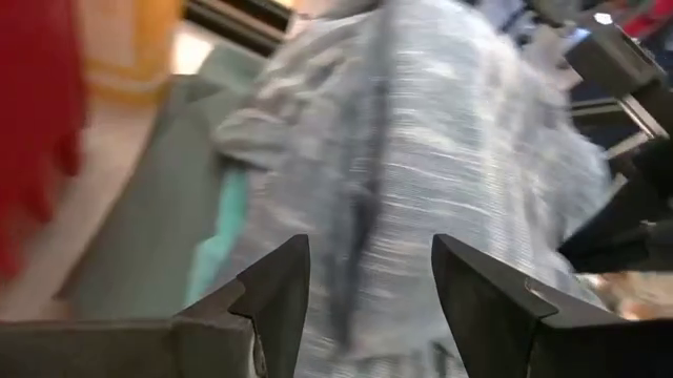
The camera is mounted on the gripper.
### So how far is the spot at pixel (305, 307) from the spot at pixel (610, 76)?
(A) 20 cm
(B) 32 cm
(A) 20 cm

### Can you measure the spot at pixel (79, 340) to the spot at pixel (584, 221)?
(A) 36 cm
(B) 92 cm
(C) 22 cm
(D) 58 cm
(C) 22 cm

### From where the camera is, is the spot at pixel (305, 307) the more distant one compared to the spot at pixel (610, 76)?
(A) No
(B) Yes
(A) No

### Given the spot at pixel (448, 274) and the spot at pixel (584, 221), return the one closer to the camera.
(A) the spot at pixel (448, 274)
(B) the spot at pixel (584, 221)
(A) the spot at pixel (448, 274)

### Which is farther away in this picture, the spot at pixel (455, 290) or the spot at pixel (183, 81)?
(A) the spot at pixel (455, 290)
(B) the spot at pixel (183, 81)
(B) the spot at pixel (183, 81)

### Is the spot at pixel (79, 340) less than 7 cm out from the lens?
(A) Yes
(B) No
(A) Yes

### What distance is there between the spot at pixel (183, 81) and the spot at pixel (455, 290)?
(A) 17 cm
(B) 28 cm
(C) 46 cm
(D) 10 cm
(B) 28 cm

